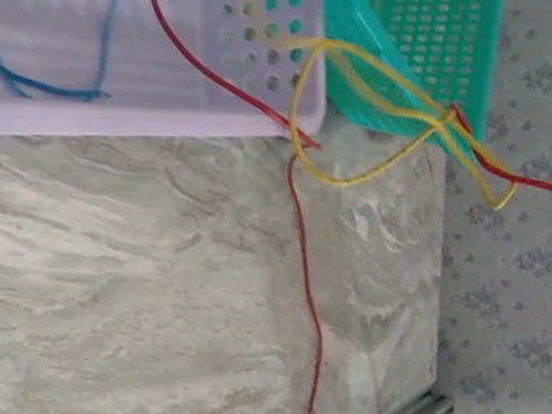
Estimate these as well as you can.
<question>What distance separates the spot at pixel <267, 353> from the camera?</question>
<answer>Somewhere near 44.4cm.</answer>
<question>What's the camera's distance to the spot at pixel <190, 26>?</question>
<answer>Its depth is about 36.1cm.</answer>
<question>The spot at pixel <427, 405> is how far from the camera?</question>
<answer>Maybe 76.5cm.</answer>
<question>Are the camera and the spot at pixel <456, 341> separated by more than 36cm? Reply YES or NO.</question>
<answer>YES</answer>
